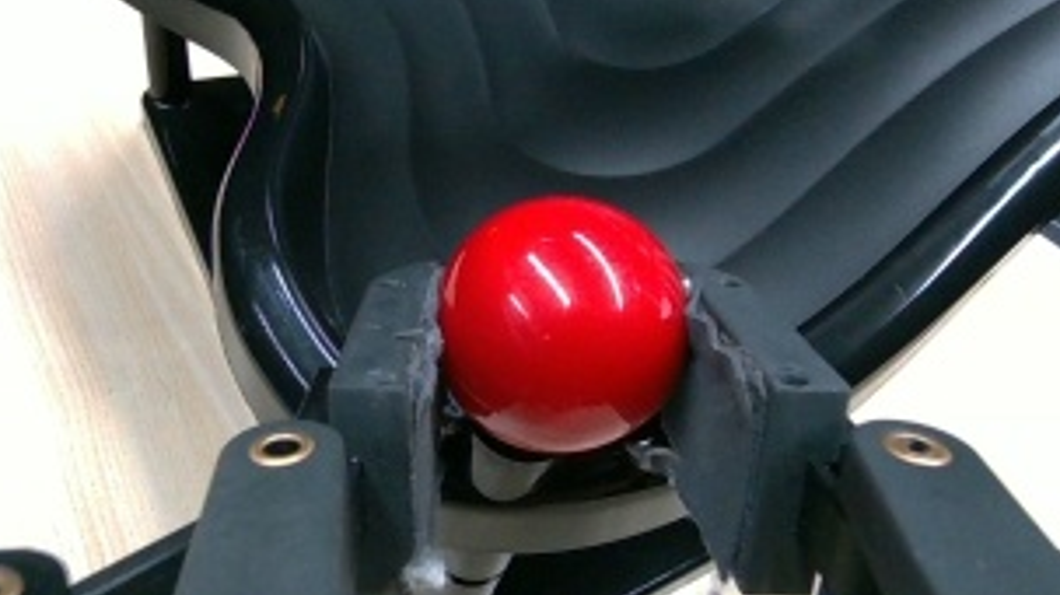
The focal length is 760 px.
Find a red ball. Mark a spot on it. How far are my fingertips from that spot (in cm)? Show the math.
Where the fingertips would meet: pixel (545, 327), depth ≈ 11.2 cm
Red ball: pixel (561, 288), depth ≈ 8.6 cm
Forward = object depth - fingertip depth = 8.6 - 11.2 = -2.6 cm
Right of the fingertips ≈ 0.0 cm
Down from the fingertips ≈ -0.6 cm
Straight-line distance = √(forward² + right² + down²) = √((-2.6)² + 0.0² + (-0.6)²) = 2.7 cm
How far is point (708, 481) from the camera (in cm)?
8.3
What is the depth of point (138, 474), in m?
0.217
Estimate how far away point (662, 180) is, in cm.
14.9
